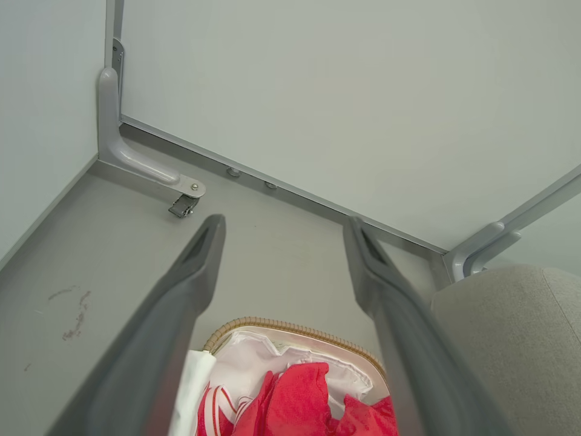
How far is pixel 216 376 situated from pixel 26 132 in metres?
0.393

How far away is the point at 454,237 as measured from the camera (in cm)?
82.8

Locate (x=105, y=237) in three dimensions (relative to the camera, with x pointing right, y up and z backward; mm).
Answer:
(-343, -37, -527)

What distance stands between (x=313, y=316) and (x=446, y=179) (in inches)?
16.99

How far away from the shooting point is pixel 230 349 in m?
0.406

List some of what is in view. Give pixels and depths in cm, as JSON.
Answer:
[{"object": "clothing", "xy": [305, 399], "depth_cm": 41.3}]

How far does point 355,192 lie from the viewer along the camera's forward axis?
732 millimetres

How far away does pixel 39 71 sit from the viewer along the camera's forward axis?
29.4 centimetres

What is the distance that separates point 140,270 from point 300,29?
50.3cm

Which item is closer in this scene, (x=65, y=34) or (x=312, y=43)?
(x=65, y=34)

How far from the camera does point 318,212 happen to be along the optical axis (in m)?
0.833

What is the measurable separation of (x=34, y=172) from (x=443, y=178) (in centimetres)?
76.2

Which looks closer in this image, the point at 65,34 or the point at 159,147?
the point at 65,34

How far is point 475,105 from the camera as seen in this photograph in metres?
0.556

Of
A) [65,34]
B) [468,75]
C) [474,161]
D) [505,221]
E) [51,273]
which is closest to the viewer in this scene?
[65,34]

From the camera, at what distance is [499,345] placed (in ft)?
1.579

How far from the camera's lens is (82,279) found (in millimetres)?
469

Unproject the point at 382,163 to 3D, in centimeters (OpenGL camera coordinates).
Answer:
(20.7, 12.3, -66.5)
